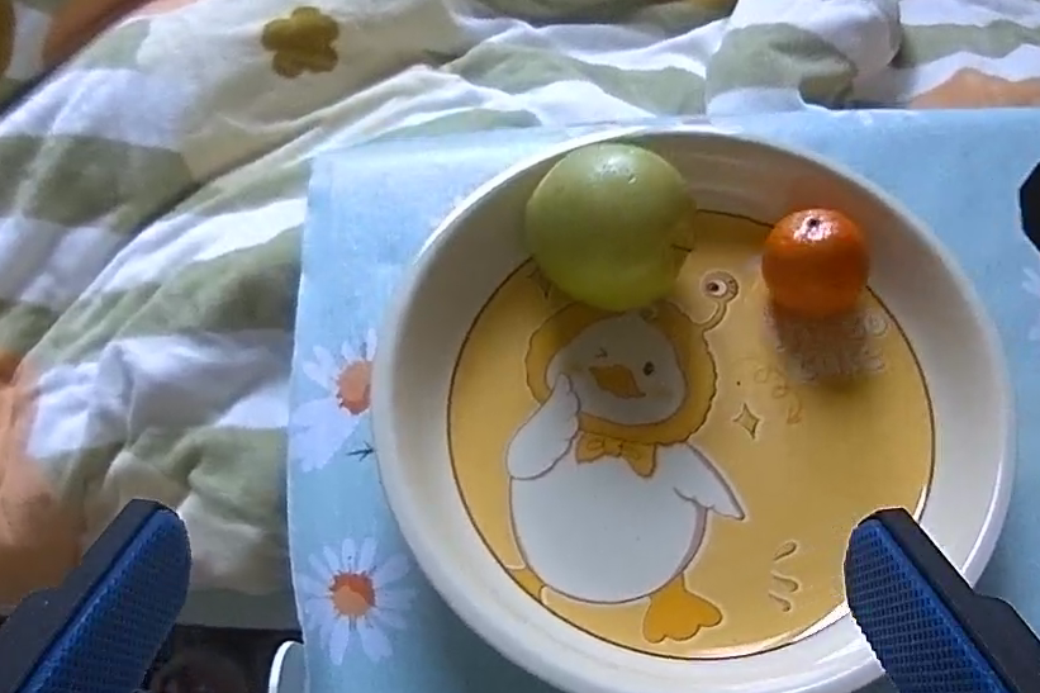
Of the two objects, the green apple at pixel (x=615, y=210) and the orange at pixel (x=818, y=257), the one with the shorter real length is the orange.
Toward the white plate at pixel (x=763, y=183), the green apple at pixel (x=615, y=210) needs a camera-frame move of 2.4 inches to the right, 0.6 inches up and 1.5 inches forward.
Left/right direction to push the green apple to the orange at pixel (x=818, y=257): right.
